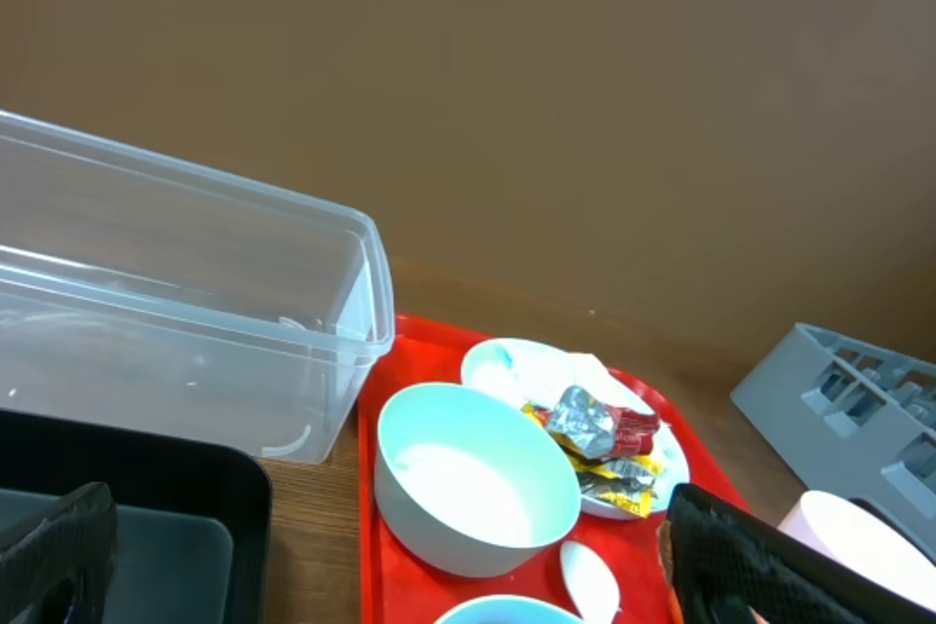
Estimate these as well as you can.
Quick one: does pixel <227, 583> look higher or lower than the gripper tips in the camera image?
lower
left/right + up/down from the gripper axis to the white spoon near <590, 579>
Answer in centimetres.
right 10.9 centimetres; down 19.8 centimetres
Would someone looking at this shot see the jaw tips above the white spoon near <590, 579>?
yes
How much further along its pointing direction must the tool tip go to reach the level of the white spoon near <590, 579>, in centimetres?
~14.4 centimetres
